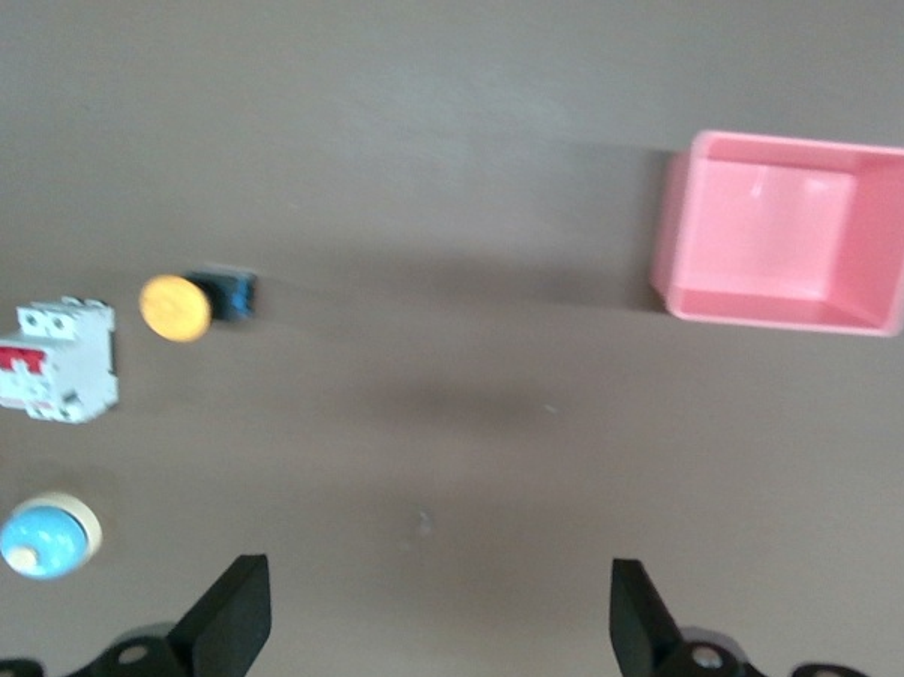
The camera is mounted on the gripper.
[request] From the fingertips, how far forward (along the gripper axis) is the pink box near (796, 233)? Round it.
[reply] 10 in
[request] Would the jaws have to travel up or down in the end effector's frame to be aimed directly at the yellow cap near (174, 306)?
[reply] Up
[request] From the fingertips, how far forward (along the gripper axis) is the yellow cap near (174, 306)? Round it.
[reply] 7 in
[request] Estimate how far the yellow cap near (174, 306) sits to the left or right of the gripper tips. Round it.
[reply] 7 in to the left
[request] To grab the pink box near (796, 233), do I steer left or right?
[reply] Right
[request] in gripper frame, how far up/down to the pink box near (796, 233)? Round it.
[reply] 5 in up
